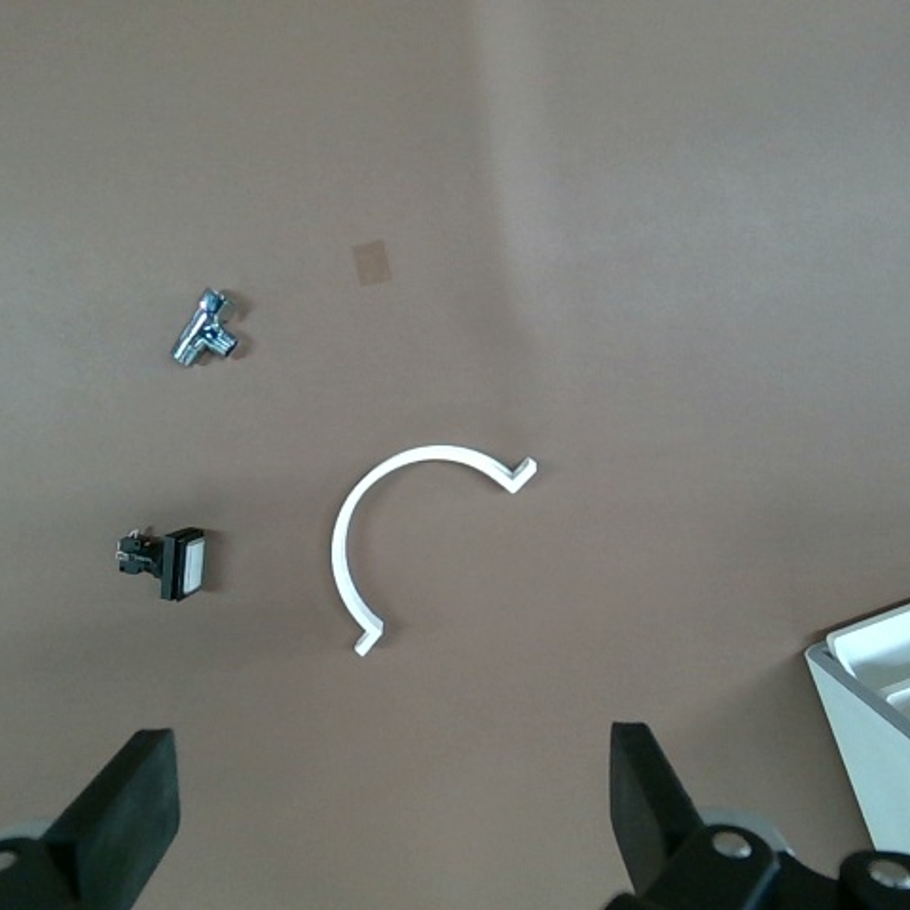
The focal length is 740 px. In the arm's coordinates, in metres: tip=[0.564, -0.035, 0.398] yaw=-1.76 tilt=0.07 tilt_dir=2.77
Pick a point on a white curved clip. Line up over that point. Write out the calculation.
White curved clip: at (516, 478)
Going straight down, the gripper lands at: (437, 462)
Gap right in the picture ~ 0.060 m
Gap up in the picture ~ -0.012 m
Picture right, in the arm's axes = (cos(yaw), sin(yaw)) = (cos(-1.76), sin(-1.76)) = (-0.188, -0.982)
Picture up, in the arm's axes = (-sin(yaw), cos(yaw)) = (0.982, -0.188)
Move = gap right * picture right + gap up * picture up = 0.060 * (-0.188, -0.982) + (-0.012) * (0.982, -0.188) = (-0.023, -0.057) m
New position = tip + move = (0.564, -0.035) + (-0.023, -0.057) = (0.541, -0.092) m
Distance to move = sqrt((-0.023)**2 + (-0.057)**2) = 0.061 m
Lined up before moving (within 0.02 m)? 0.061 >= 0.02, so no
